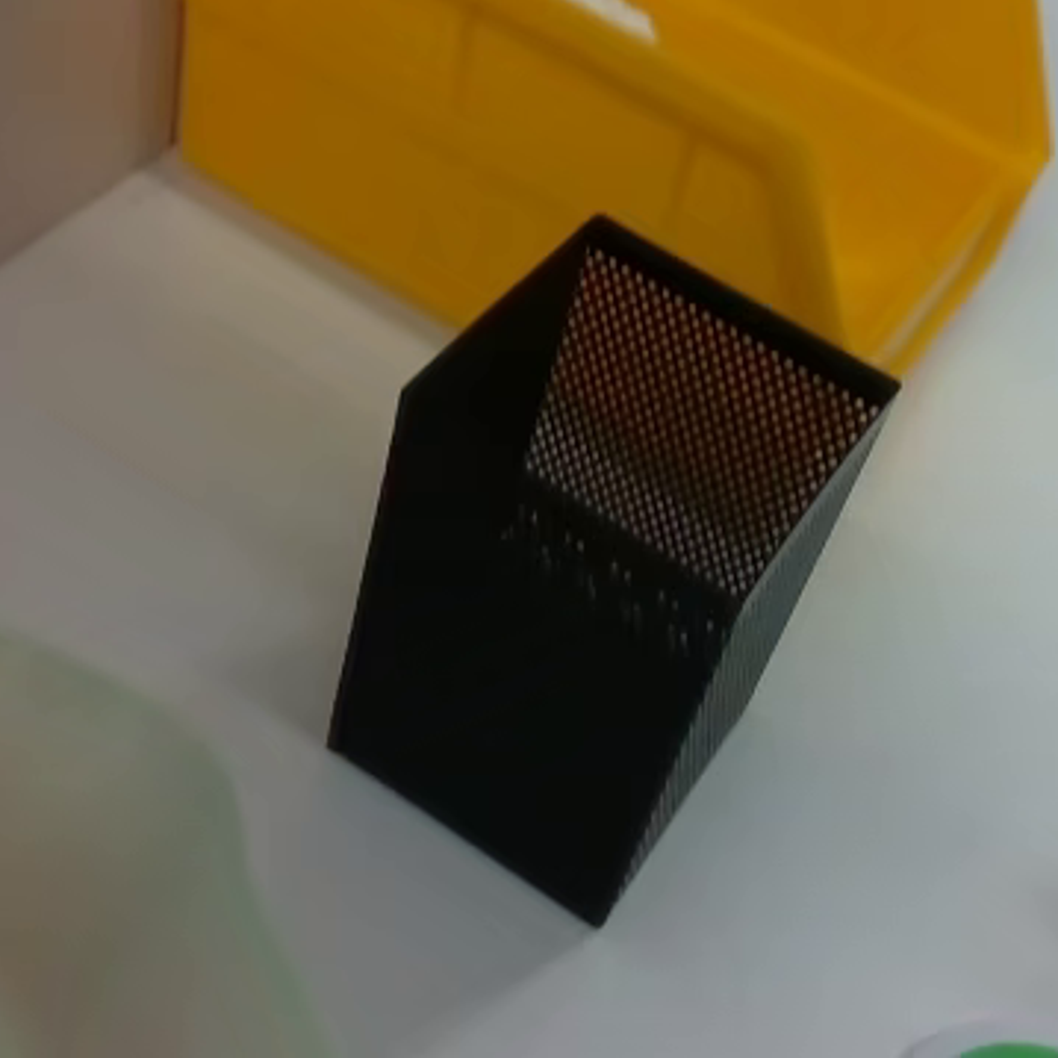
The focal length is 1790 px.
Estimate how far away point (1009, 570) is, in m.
0.476
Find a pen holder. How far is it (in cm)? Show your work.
Location: (626, 461)
Endpoints: (427, 810), (722, 286)
Apparent size = sqrt((722 - 427)^2 + (810 - 286)^2) = 601 px
Actual size: about 12.7 cm
Depth = focal length * actual size / apparent size = 1790 * 12.7 / 601 = 37.8 cm
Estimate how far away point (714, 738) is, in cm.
38.3
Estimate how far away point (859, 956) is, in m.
0.383
